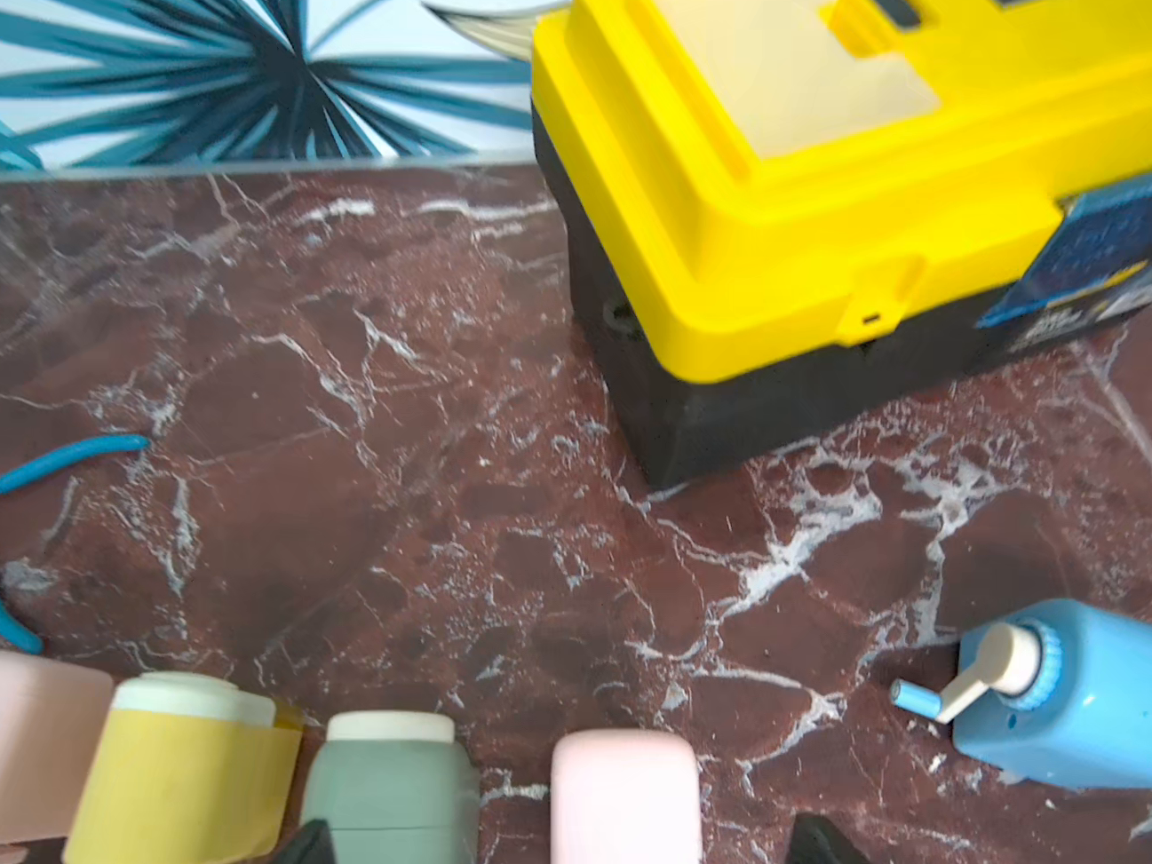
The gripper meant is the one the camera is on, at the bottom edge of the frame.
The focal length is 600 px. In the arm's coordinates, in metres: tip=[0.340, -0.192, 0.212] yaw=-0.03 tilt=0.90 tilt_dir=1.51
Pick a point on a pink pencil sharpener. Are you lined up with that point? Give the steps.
Pink pencil sharpener: at (626, 777)
Where the gripper would land if lowered straight down: (551, 816)
Offset right in the picture ≈ 0.027 m
Offset up in the picture ≈ 0.012 m
Picture right, in the arm's axes = (cos(yaw), sin(yaw)) = (cos(-0.03), sin(-0.03)) = (1.000, -0.030)
Picture up, in the arm's axes = (-sin(yaw), cos(yaw)) = (0.030, 1.000)
Move = offset right × picture right + offset up × picture up = 0.027 × (1.000, -0.030) + 0.012 × (0.030, 1.000) = (0.027, 0.011) m
Target = tip + move = (0.340, -0.192) + (0.027, 0.011) = (0.367, -0.181) m
Length of the move = √(0.027² + 0.011²) = 0.029 m
Lined up (within 0.02 m)? 0.029 ≥ 0.02, so no
